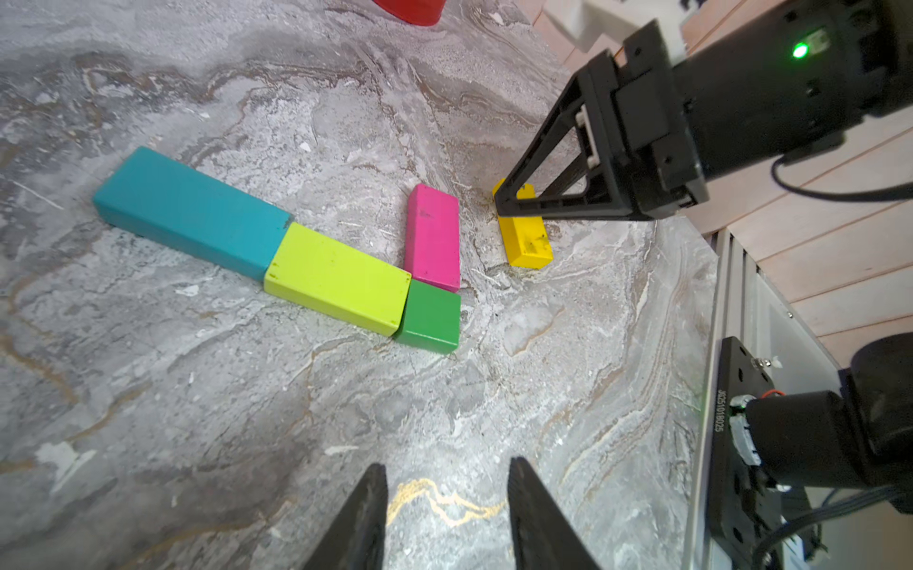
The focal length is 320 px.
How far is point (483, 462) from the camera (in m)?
0.160
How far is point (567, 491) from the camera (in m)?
0.176
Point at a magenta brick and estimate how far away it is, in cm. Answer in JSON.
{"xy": [433, 236], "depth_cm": 17.8}
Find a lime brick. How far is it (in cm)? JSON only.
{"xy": [338, 279], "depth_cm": 14.2}
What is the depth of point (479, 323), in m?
0.189
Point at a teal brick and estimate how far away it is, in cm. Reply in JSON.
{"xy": [191, 212], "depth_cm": 12.5}
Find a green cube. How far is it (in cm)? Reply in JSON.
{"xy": [429, 317], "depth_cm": 15.8}
